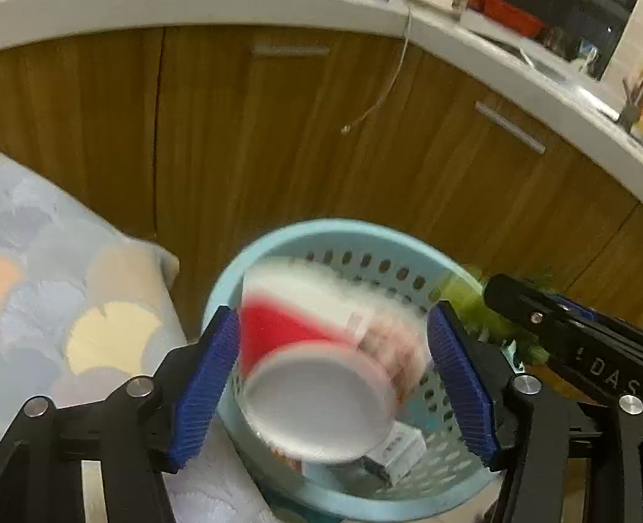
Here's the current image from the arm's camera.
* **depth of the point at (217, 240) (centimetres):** 70.3
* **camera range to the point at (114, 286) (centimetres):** 19.4
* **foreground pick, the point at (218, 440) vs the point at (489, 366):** point at (489, 366)
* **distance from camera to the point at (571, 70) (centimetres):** 81.6
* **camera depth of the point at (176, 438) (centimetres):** 6.9
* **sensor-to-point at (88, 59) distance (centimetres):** 30.7
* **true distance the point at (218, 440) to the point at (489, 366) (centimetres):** 13.5
